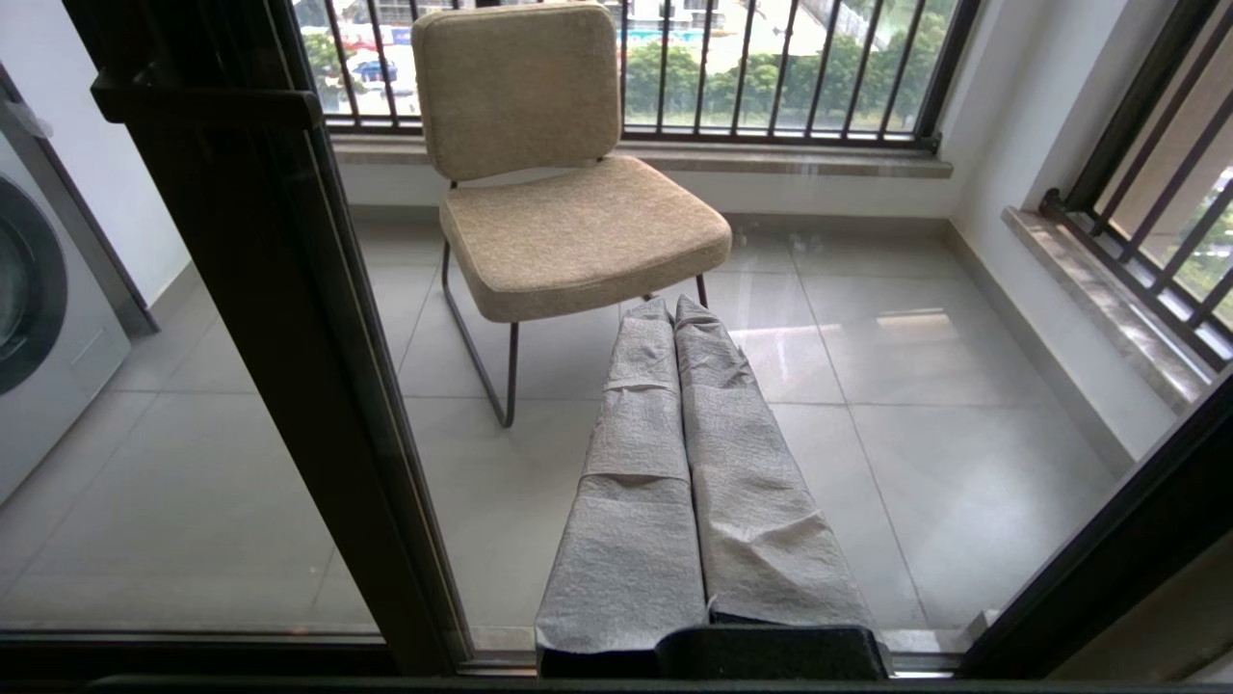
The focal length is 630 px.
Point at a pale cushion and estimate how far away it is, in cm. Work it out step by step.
Location: (580, 239)
Opposite edges: (458, 262), (713, 210)
Apparent size = √((713 - 458)² + (262 - 210)²) = 260 px
Real size ≈ 59.0 cm
Depth = focal length · real size / apparent size = 630 · 59.0 / 260 = 143.0 cm
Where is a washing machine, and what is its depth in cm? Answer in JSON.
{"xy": [62, 335], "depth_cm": 137.7}
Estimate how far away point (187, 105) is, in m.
0.341
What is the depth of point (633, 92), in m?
1.938
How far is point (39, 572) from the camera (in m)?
1.192
